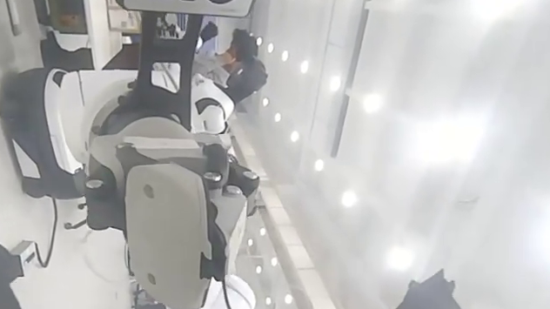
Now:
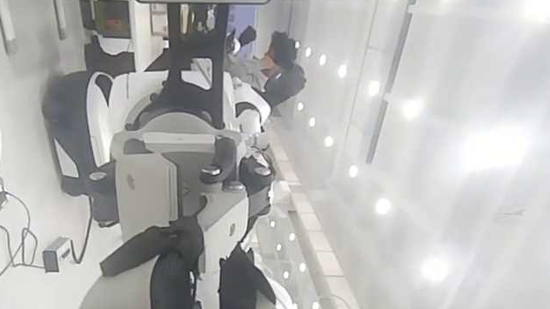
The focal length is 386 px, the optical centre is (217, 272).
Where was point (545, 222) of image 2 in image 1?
[499, 209]
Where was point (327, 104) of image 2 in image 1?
[291, 100]
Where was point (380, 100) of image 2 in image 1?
[342, 95]
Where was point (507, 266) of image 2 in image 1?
[467, 252]
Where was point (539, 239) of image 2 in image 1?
[494, 225]
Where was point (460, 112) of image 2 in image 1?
[418, 105]
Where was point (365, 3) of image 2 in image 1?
out of view
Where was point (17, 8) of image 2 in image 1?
out of view
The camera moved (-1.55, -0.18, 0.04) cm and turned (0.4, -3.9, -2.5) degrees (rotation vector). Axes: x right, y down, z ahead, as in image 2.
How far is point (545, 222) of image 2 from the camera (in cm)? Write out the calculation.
Same point in image 1: (499, 209)
Lens distortion: small
With the camera's turn undone = (499, 209) rotated by (-0.4, 3.9, 2.5) degrees = (544, 222)
Shift in x = 544 - 545 = -1 px, too small to triangulate
Depth by eye: about 386.3 cm
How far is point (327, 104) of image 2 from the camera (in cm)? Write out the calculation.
Same point in image 1: (291, 100)
Lens distortion: small
With the camera's turn undone = (291, 100) rotated by (-0.4, 3.9, 2.5) degrees = (326, 104)
Shift in x = 326 - 327 = -1 px, too small to triangulate
Depth by eye: about 647.9 cm
